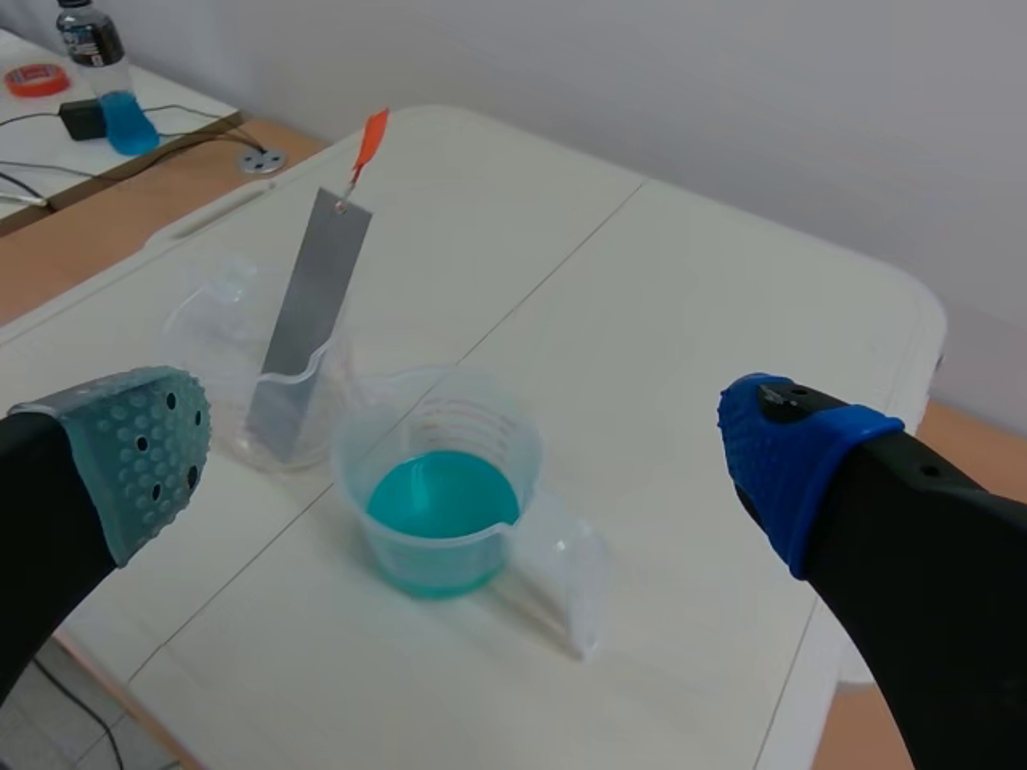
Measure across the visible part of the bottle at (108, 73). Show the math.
Real span ≈ 6.2 cm
Edge pixels: (88, 82), (128, 65)
Apparent span = √((128 − 88)² + (82 − 65)²) = 43 px
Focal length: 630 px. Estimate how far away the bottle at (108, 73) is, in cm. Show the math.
Distance = focal length × real span ÷ apparent span = 630 × 6.2 ÷ 43 = 90.8 cm
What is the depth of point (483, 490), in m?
0.342
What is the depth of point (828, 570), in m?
0.090
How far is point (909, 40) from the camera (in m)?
0.540
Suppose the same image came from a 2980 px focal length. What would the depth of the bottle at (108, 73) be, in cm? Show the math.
Distance = focal length × real span ÷ apparent span = 2980 × 6.2 ÷ 43 = 429.7 cm
